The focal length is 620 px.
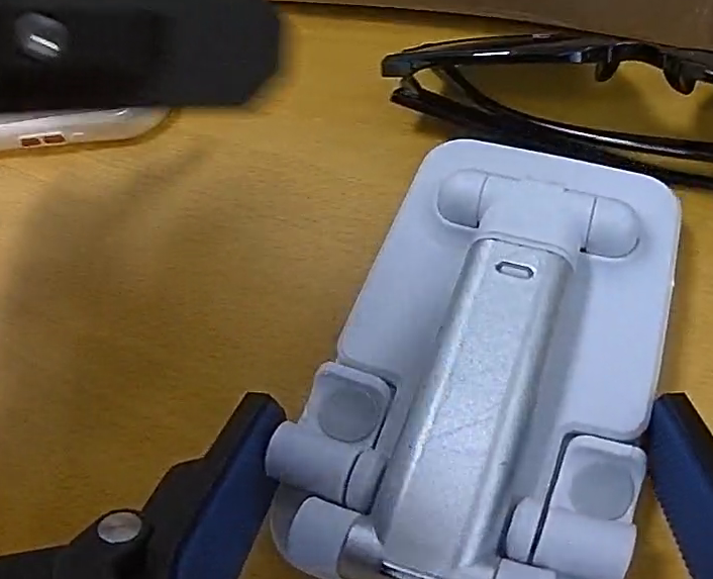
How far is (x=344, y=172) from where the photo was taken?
0.589 feet

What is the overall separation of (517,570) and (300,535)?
0.04m

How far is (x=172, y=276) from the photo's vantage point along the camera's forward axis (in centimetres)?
17.5

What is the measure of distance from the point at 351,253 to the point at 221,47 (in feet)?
0.29

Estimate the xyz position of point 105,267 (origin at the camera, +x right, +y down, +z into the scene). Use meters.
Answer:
(-0.079, -0.006, 0.183)

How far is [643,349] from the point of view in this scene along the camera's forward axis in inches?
4.28

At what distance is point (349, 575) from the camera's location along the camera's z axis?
3.89 inches

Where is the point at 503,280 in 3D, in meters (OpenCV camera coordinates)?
(0.028, -0.002, 0.115)

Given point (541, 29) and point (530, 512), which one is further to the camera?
point (541, 29)

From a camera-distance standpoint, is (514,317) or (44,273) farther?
(44,273)

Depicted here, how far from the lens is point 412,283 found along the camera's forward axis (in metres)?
0.13

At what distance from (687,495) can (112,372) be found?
14.2 cm

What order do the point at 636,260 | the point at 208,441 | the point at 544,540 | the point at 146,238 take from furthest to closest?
1. the point at 146,238
2. the point at 208,441
3. the point at 636,260
4. the point at 544,540

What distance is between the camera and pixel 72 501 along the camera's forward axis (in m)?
0.14

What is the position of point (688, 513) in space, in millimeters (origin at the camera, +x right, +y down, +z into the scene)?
(50, 37, 83)

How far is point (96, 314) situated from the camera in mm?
174

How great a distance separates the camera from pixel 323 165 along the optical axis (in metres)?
0.18

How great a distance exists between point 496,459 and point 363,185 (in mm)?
98

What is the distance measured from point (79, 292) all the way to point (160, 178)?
0.05 meters

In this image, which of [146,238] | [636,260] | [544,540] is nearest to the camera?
[544,540]

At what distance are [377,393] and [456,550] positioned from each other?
0.110ft

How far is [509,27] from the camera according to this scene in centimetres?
20.6
